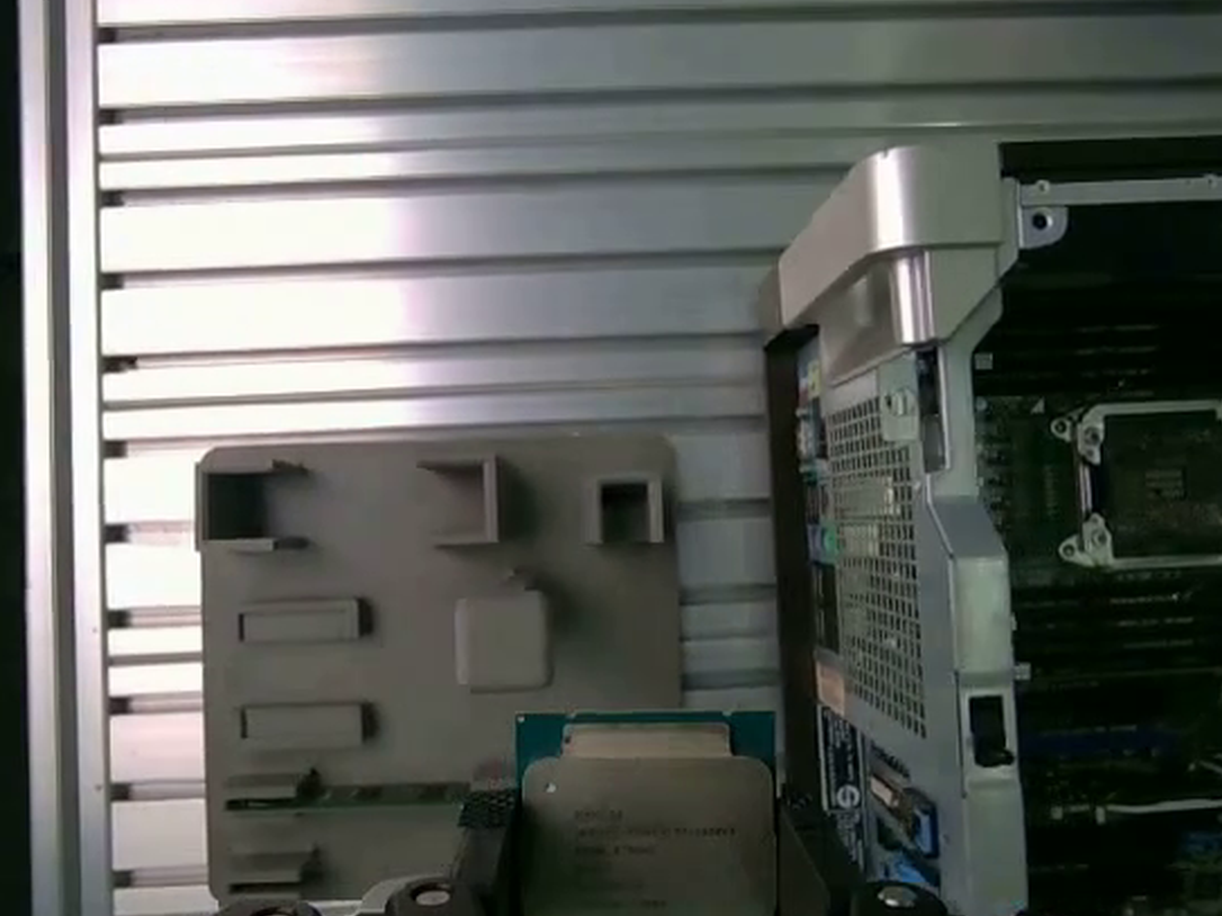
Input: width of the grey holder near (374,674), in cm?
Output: 21.9
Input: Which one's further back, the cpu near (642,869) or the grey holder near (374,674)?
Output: grey holder
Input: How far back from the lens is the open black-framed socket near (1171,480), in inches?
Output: 15.9
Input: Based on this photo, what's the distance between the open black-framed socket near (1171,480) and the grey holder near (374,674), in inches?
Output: 14.7
